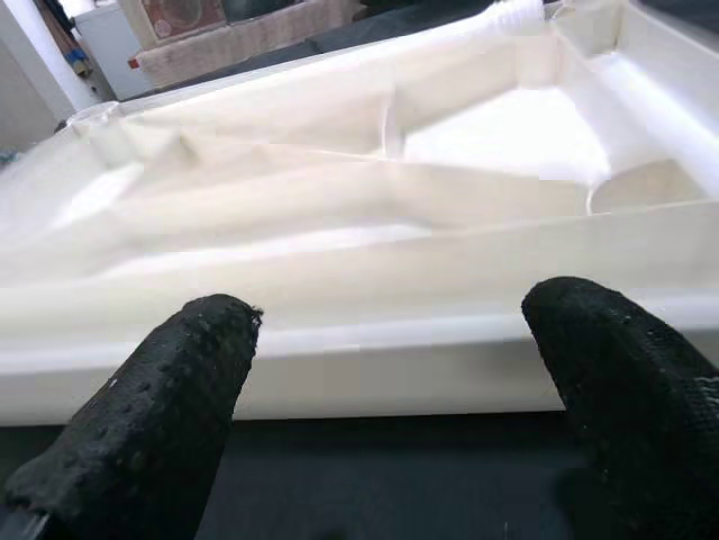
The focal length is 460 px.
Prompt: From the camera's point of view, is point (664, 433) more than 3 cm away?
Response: yes

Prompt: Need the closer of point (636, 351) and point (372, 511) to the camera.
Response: Point (636, 351) is in front.

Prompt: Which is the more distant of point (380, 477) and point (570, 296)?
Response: Looks like point (380, 477).

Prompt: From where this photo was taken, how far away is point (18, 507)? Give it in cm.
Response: 5.2 cm, roughly.

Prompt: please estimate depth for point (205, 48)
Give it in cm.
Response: Roughly 97.6 cm from the viewpoint.

